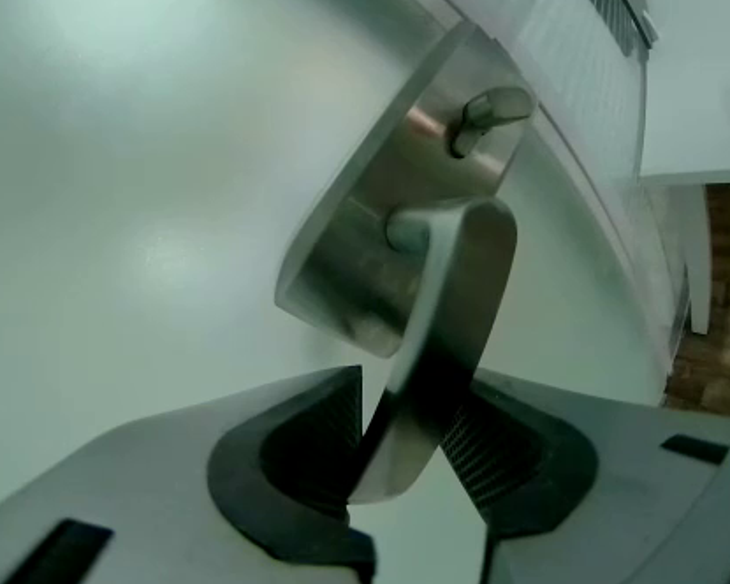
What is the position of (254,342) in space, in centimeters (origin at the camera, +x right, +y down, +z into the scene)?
(-6.2, 2.9, 14.8)

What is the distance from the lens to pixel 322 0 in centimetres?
10.8

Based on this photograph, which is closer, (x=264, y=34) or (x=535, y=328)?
(x=264, y=34)

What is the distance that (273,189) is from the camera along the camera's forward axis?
0.133m

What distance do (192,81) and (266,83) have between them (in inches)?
1.63

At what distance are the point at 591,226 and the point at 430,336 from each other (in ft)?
0.907

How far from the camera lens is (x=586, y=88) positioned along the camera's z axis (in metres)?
0.177

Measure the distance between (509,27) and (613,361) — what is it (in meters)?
0.477

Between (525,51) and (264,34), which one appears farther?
(525,51)

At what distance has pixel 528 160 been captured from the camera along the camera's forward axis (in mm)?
172

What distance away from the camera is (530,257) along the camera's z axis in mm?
201

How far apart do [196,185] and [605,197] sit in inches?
14.20

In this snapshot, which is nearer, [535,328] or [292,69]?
[292,69]

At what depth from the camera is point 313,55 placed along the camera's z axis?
0.118m

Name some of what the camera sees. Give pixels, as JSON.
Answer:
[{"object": "steel lock plate", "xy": [380, 215]}]

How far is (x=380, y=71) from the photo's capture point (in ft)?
0.431

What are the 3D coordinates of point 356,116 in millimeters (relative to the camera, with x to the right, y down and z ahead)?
(-7, -102, 135)

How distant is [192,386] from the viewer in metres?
0.142
